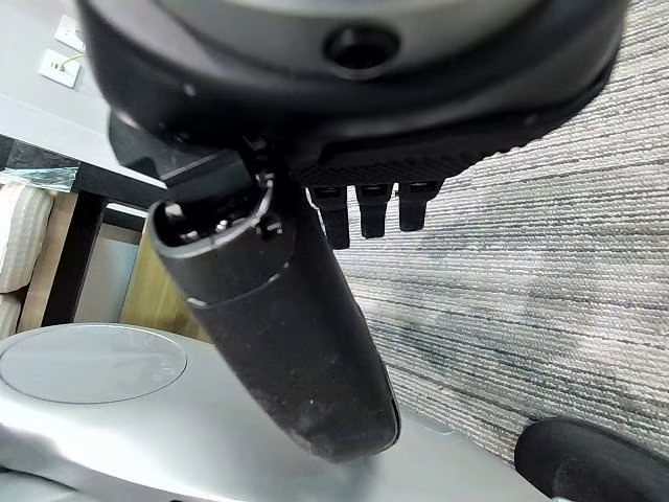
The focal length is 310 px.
Give the depth of the point at (176, 386) relative to the camera. Roughly is fine. Write numbers in words.
Thirteen centimetres.
Would you say the point at (212, 402) or the point at (390, 484) is farther from the camera?
The point at (212, 402).
camera to the point at (225, 411) distance pls
Roughly is fine. Write numbers in words.
Twelve centimetres.
Please report the distance between the lens and the point at (70, 80). Roughly is fine. Write numbers in words.
Eighty-nine centimetres.
